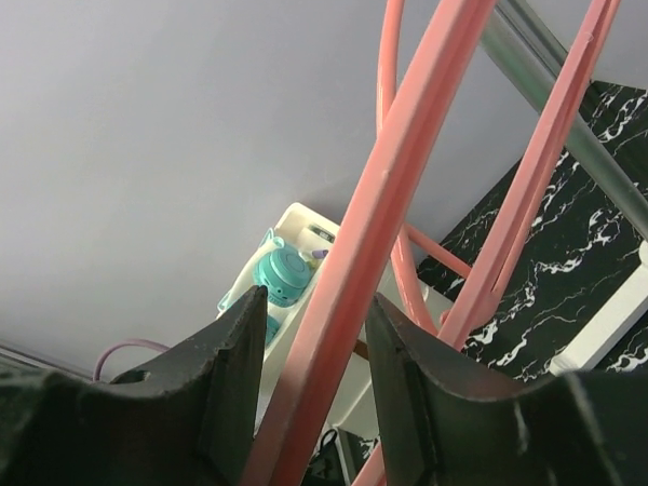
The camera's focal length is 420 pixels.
What depth does the camera see the point at (508, 61) at?
324 millimetres or so.
Between the point at (312, 376) and the point at (378, 36), which is nearer the lens?
The closer one is the point at (312, 376).
What's the length of the vector from the point at (508, 61) to the point at (90, 229)?
Close to 682 millimetres.
From this vantage point, how far off is the point at (144, 137)?
It's roughly 663 millimetres from the lens.
What's the distance from my viewpoint to the point at (329, 79)?
The camera is 669 millimetres from the point at (329, 79).
Depth estimate for the point at (90, 229), please.
719 millimetres, roughly.
